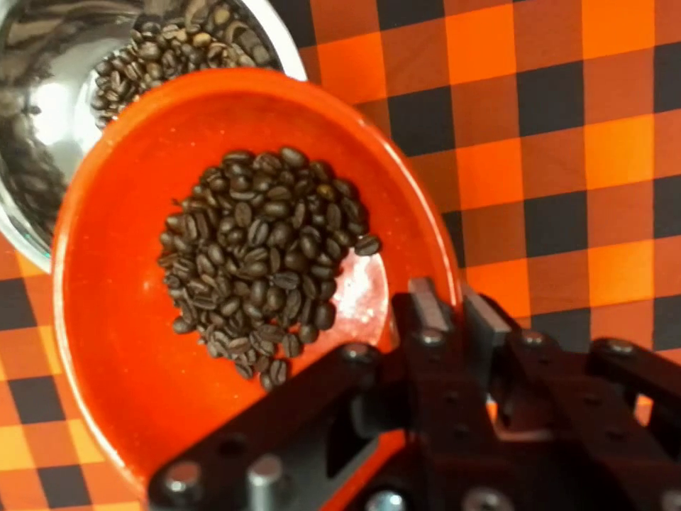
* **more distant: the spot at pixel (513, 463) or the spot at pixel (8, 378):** spot at pixel (8, 378)
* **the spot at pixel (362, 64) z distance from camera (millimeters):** 330
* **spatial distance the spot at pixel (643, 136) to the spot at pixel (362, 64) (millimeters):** 182
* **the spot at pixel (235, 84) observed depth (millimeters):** 167
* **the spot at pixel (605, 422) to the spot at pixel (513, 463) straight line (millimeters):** 23
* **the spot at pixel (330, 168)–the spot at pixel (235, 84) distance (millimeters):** 54
